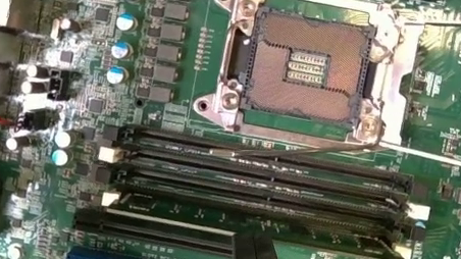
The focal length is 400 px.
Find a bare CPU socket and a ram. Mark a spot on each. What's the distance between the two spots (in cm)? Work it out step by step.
Bare CPU socket: at (303, 68), depth: about 20.2 cm
Ram: at (334, 223), depth: about 20.3 cm
Difference across the image: about 8.0 cm
Depth difference = 20.3 - 20.2 = 0.1 cm
Distance = sqrt(difference across the image^2 + depth difference^2) = sqrt(8.0^2 + 0.1^2) = 8.0 cm
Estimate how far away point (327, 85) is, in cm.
20.0
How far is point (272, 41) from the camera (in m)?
0.200
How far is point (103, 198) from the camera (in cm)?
18.5
